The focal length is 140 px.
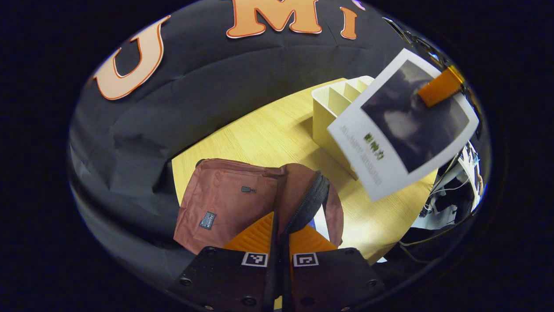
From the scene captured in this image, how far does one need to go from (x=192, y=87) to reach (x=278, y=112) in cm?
37.8

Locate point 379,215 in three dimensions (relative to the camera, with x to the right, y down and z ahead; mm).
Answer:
(300, 195, 295)

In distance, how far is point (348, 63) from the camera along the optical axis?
58.3cm

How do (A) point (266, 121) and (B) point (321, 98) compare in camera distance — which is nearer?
(B) point (321, 98)

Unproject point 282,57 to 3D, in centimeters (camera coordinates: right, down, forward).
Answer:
(2.1, -42.1, 40.5)

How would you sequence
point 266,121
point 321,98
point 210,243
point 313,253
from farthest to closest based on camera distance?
point 266,121
point 321,98
point 210,243
point 313,253

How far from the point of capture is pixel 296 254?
6.4 cm

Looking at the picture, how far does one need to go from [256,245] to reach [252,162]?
392 millimetres

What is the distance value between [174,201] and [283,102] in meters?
0.711

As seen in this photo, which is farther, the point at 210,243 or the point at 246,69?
the point at 246,69

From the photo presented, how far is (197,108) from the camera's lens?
41.6cm

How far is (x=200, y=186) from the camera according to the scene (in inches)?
12.66

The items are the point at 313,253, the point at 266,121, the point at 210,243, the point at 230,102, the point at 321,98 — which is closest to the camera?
the point at 313,253

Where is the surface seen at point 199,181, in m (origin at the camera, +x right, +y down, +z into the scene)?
(-0.205, 0.076, 0.325)

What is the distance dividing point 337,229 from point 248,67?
0.597 meters

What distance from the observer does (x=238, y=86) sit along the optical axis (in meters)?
0.438

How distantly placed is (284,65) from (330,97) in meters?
0.250

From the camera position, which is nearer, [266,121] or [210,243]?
[210,243]

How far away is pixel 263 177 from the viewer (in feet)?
1.104

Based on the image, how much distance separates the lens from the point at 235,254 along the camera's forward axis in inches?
2.42

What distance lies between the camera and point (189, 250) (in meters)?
0.200

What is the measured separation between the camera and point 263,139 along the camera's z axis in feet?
1.706

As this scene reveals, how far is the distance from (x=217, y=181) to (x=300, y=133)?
0.340m
